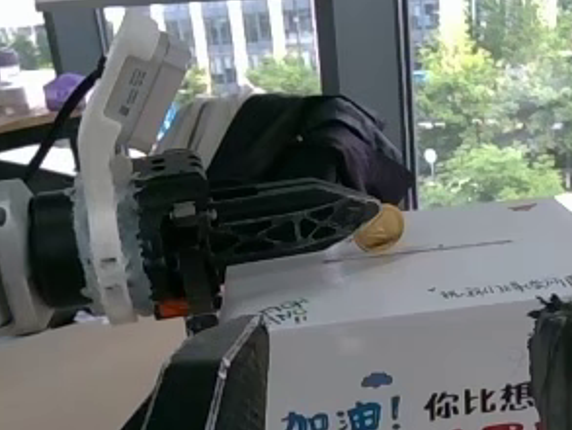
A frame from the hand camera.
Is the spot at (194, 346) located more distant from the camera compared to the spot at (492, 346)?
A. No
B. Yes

A. No

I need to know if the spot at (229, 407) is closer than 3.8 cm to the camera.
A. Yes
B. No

B. No

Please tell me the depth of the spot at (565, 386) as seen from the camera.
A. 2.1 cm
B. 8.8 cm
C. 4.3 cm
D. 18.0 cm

B. 8.8 cm

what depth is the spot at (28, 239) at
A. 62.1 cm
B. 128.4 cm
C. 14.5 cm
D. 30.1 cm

D. 30.1 cm

